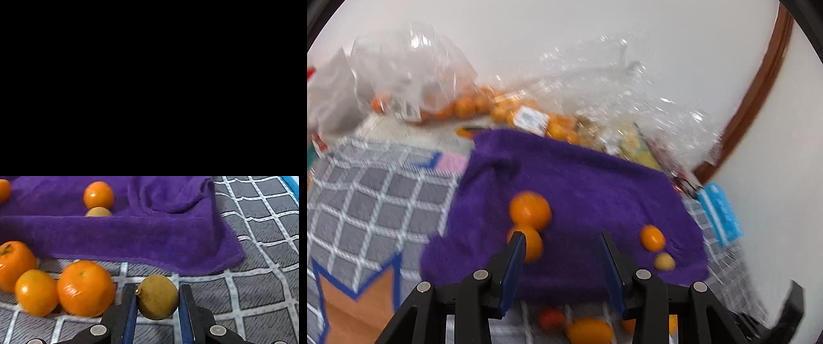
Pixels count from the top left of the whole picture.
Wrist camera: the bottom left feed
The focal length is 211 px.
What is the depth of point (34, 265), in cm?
15.3
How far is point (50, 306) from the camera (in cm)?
12.8
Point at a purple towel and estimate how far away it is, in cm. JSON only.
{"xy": [91, 238], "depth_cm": 16.5}
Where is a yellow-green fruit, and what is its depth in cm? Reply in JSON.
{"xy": [156, 297], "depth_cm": 10.7}
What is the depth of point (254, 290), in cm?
14.2
